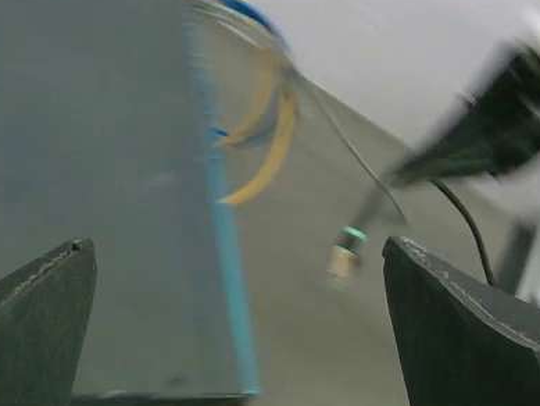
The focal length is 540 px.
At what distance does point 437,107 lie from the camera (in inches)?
35.17

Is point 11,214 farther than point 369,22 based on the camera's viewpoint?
No

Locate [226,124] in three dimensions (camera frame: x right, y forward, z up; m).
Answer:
(-0.066, 0.815, 0.119)

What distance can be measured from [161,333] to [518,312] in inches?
6.57

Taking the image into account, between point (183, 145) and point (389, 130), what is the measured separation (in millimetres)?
694

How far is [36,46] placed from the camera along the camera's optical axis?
1.073 feet

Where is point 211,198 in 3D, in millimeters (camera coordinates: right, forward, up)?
(-32, 296, 3)

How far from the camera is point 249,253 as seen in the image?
2.206 feet

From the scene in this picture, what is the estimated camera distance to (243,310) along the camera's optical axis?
0.257 meters

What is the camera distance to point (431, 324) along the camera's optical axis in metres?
0.116

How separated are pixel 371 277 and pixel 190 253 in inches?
19.11

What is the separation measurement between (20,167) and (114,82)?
0.315 ft

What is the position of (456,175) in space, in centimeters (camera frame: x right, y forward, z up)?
(14.5, 43.4, 2.2)

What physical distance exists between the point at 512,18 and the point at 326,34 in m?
0.294

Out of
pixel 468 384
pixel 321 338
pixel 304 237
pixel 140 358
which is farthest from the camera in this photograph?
pixel 304 237

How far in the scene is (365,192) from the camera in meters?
0.820

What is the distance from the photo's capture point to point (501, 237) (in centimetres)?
85.5

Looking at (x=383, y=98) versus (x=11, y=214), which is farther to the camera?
(x=383, y=98)

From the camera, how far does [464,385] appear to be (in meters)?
0.099

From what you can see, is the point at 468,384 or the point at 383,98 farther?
the point at 383,98

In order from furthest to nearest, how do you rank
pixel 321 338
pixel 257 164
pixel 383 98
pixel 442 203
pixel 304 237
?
1. pixel 383 98
2. pixel 442 203
3. pixel 257 164
4. pixel 304 237
5. pixel 321 338

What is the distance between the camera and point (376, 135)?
927 millimetres

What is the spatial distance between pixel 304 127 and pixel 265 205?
19.6cm
